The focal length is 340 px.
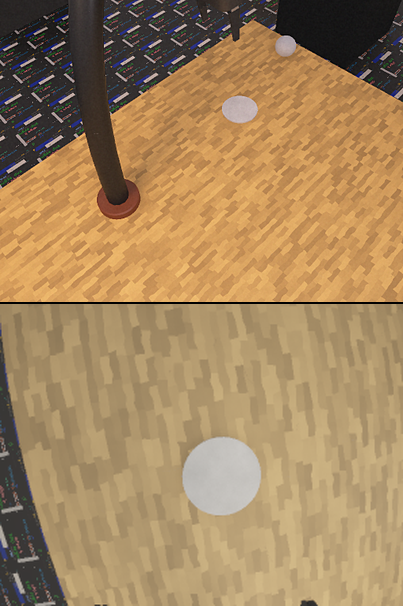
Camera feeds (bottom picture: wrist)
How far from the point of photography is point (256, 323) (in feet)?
1.187

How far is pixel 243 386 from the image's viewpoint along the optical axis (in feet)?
1.211

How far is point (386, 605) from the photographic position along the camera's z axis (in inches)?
17.04

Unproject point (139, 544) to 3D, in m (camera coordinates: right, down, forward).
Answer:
(-0.073, 0.103, 0.379)

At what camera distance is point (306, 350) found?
1.218 ft

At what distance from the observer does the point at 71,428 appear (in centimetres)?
35.4

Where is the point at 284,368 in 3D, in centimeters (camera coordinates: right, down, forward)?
(9.4, -10.1, 37.1)

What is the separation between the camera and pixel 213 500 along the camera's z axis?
1.238 ft

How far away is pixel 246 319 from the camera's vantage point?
0.360m

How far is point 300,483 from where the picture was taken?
1.281ft

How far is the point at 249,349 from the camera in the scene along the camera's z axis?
0.365m
